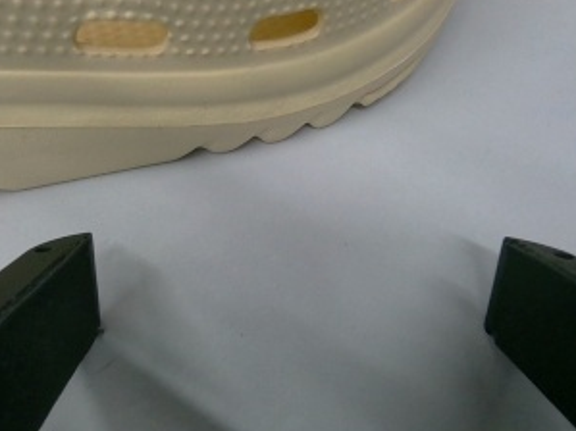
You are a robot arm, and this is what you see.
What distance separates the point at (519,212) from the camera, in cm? 13.8 cm
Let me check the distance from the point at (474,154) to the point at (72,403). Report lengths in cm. 14.0 cm
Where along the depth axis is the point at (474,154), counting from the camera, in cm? 14.8 cm
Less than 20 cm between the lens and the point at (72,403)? Yes
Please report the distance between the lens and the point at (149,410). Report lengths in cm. 10.4 cm
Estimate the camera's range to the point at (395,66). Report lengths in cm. 14.3 cm
